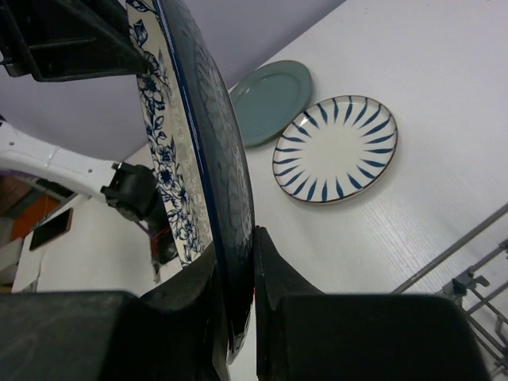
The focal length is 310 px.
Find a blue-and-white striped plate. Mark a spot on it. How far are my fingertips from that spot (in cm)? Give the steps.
Where the fingertips would meet: at (244, 233), depth ≈ 14.9 cm
Blue-and-white striped plate: at (337, 147), depth ≈ 49.3 cm
Forward = object depth - fingertip depth = 49.3 - 14.9 = 34.4 cm
Right of the fingertips ≈ 13.5 cm
Down from the fingertips ≈ -9.1 cm
Total distance = √(forward² + right² + down²) = √(34.4² + 13.5² + (-9.1)²) = 38.1 cm
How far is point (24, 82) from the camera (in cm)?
65.5
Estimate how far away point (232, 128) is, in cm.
12.6
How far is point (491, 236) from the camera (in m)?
0.33
